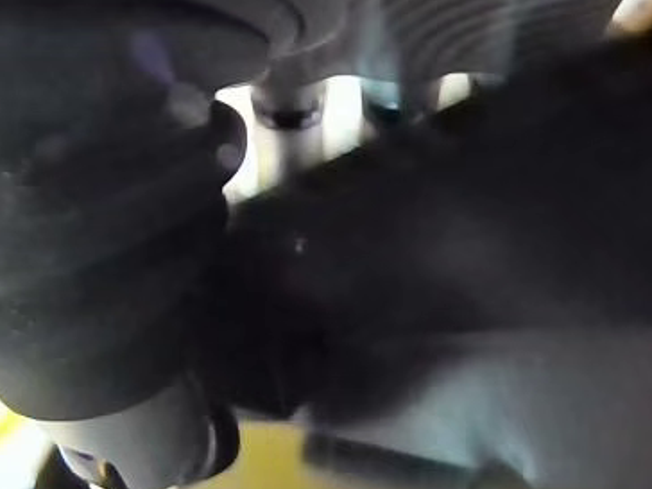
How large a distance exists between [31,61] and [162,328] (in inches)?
1.74

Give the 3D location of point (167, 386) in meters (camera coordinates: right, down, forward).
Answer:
(-0.025, 0.022, 0.084)

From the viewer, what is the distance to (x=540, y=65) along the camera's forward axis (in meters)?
0.096

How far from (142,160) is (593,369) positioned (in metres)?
0.083

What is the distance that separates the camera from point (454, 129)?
0.105 meters

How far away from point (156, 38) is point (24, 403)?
0.169 ft

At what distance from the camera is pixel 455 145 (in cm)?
10.4

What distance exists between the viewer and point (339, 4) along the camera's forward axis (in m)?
0.065

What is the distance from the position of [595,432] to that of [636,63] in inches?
2.20

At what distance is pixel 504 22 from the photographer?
3.20 inches

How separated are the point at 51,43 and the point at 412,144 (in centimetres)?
7.6

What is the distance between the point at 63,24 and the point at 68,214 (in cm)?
1.8

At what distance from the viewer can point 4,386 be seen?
0.223ft

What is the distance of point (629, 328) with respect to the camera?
3.76 inches

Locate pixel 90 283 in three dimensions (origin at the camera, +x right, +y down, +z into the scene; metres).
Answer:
(-0.029, 0.005, 0.066)

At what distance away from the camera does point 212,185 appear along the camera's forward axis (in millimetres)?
65

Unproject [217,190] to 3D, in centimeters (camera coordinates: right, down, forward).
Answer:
(-1.3, -0.6, 6.7)

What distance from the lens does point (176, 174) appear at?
0.061 metres
